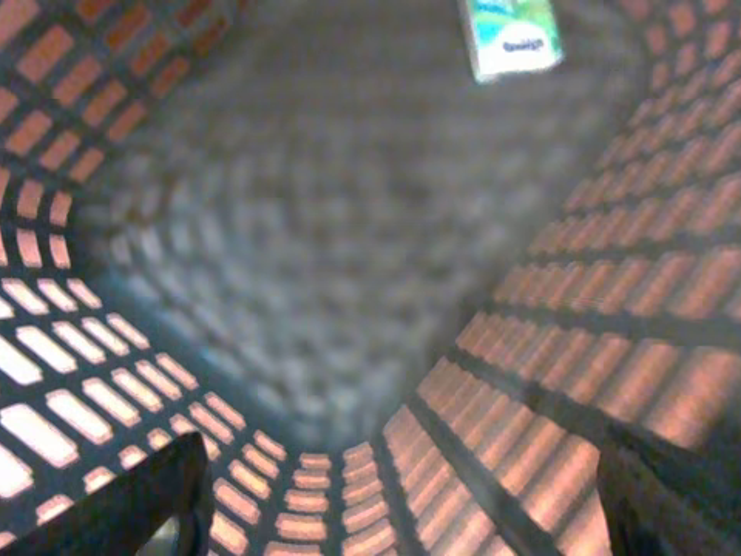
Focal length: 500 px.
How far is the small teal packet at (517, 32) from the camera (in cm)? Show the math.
Actual span ≈ 6.3 cm
Endpoints: (467, 43), (556, 24)
Span in the image = √((556 - 467)² + (43 - 24)²) = 91 px
Depth = focal length × actual span / span in the image = 500 × 6.3 / 91 = 34.6 cm
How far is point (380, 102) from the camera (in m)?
0.329
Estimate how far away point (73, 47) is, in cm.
23.9
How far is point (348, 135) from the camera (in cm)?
32.5
